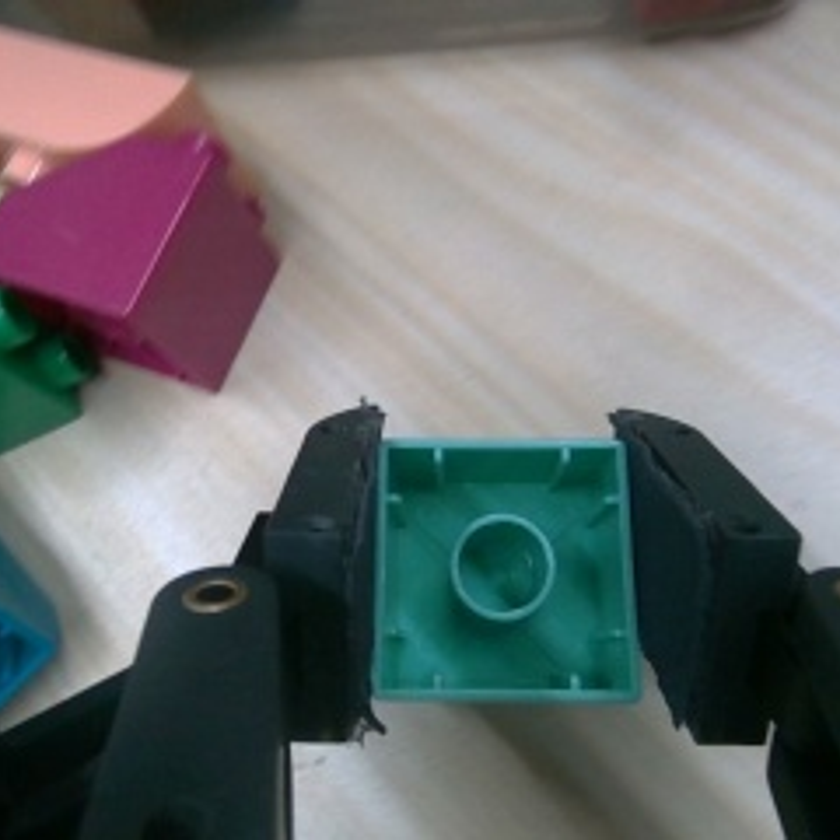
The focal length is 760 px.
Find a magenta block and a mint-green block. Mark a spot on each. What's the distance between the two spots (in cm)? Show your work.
Magenta block: at (127, 243), depth ≈ 11.2 cm
Mint-green block: at (502, 512), depth ≈ 9.7 cm
Offset in the image plane ≈ 6.6 cm
Depth offset = 11.2 − 9.7 = 1.5 cm
Distance = √(offset in the image plane² + depth offset²) = √(6.6² + 1.5²) = 6.8 cm
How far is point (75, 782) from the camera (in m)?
0.062
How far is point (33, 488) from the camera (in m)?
0.136
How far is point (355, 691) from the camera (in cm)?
7.6
